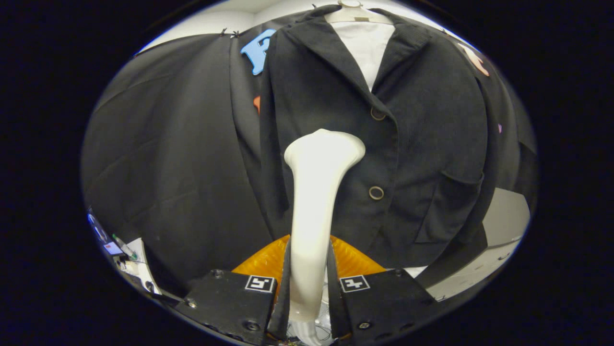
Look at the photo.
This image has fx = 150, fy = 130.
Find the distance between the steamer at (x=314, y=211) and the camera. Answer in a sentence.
The distance from the camera to the steamer at (x=314, y=211) is 12.3 centimetres.

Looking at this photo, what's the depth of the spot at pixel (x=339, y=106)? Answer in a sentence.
The spot at pixel (x=339, y=106) is at a depth of 18.9 centimetres.

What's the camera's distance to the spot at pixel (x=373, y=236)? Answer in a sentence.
The spot at pixel (x=373, y=236) appears at a camera distance of 22.5 centimetres.

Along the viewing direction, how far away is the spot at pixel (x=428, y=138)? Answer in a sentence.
From the lens, the spot at pixel (x=428, y=138) is about 15.4 centimetres away.

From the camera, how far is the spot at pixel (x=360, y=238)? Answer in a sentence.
The spot at pixel (x=360, y=238) appears at a camera distance of 23.5 centimetres.

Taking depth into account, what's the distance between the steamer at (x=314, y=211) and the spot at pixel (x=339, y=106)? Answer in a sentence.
The actual distance between the steamer at (x=314, y=211) and the spot at pixel (x=339, y=106) is close to 16.0 centimetres.

